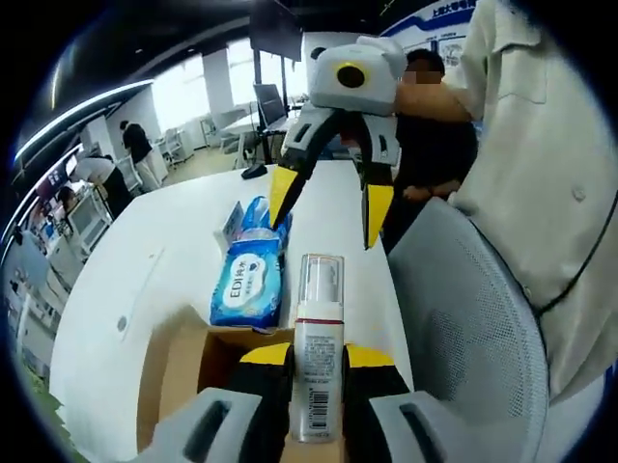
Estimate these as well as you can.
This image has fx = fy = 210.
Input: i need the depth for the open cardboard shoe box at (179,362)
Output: The camera is 20.7 centimetres from the open cardboard shoe box at (179,362).
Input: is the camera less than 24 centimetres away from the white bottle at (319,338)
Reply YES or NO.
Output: YES.
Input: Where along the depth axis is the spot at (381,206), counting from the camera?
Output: About 13.7 centimetres from the camera.
